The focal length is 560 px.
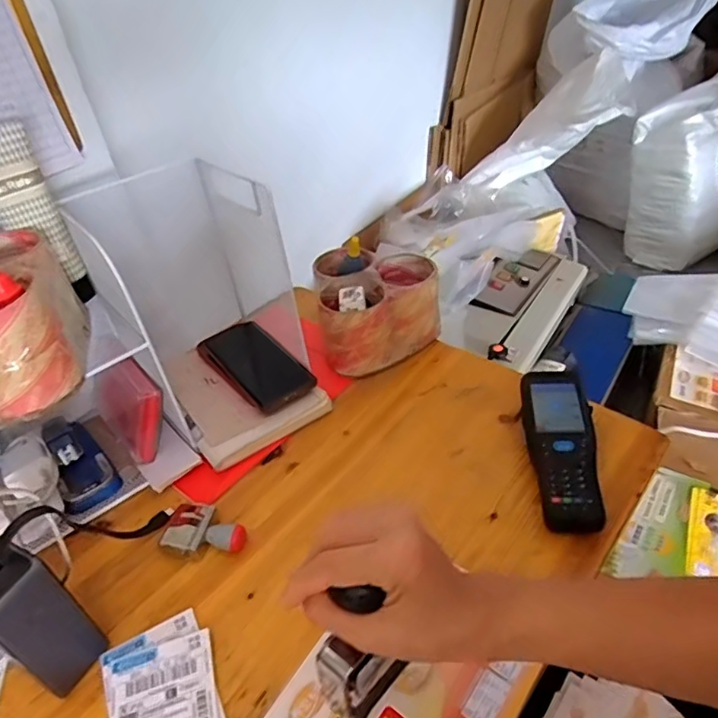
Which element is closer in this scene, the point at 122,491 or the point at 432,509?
the point at 432,509

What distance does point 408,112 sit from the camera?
161.4 cm

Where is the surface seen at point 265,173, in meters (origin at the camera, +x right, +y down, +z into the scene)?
(-0.331, -0.661, 1.975)

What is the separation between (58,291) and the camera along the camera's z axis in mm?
476

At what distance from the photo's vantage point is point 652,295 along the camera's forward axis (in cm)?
111.6

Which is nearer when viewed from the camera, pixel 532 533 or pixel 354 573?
pixel 354 573

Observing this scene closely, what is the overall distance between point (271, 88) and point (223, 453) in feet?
5.399

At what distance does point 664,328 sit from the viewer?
3.496 feet

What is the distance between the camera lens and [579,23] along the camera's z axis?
1.615 meters

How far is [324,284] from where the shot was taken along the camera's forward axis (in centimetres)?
66.5

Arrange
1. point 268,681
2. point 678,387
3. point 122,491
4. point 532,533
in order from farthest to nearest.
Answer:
1. point 678,387
2. point 122,491
3. point 532,533
4. point 268,681

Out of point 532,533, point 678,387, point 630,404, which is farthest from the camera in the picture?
point 630,404

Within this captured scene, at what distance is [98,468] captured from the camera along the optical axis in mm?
582

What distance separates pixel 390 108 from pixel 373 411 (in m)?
1.320

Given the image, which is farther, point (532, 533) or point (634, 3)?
point (634, 3)

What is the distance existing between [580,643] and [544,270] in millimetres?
1032

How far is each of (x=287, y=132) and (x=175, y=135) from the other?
0.458 metres

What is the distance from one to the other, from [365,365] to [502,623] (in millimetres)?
380

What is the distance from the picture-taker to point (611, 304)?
4.367 ft

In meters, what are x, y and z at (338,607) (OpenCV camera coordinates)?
(-0.011, 0.138, 0.309)

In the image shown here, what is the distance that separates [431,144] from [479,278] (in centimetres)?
64.8

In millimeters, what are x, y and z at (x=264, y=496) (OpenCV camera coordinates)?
(-93, 135, 549)

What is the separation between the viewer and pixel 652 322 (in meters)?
1.087
